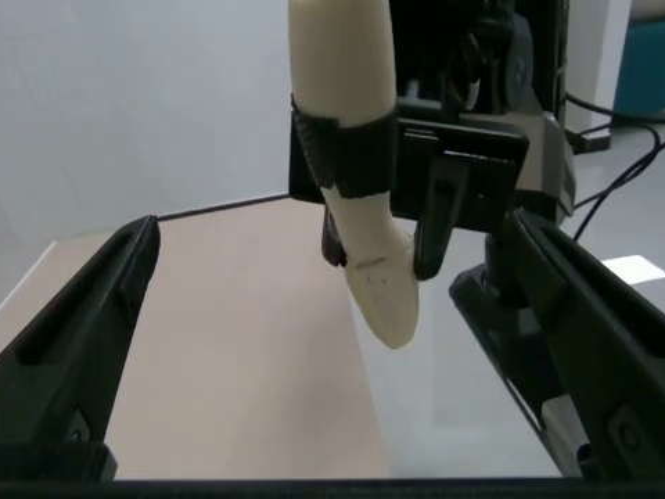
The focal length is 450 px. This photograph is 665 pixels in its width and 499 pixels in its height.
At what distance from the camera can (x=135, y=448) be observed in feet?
1.507

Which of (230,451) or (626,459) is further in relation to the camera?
(230,451)

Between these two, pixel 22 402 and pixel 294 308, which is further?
pixel 294 308

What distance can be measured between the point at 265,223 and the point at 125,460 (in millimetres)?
521

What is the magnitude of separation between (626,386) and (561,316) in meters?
0.024

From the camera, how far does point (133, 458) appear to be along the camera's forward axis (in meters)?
0.450

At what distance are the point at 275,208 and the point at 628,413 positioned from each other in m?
0.894

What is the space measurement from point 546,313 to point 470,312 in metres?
0.440

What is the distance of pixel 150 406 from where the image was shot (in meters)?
0.508

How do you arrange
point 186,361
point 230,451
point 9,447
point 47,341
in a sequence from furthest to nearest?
point 186,361 > point 230,451 > point 47,341 > point 9,447

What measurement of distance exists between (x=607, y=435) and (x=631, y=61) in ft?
9.881

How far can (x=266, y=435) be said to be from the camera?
0.452m

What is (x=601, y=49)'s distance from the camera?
2.307 metres

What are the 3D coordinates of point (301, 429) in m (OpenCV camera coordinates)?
(-0.032, 0.182, 0.455)

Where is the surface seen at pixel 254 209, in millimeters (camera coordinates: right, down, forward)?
(-165, -83, 939)

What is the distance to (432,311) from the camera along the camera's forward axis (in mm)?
1684

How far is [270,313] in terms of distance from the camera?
63.4 cm

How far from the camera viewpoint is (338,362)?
0.530 meters

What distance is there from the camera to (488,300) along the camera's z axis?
52.6 cm

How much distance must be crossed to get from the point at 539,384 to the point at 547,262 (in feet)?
1.186

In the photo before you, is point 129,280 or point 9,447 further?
point 129,280

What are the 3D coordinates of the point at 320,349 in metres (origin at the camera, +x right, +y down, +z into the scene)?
(-0.015, 0.123, 0.554)

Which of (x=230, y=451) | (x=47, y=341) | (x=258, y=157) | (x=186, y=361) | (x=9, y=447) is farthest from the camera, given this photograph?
(x=258, y=157)
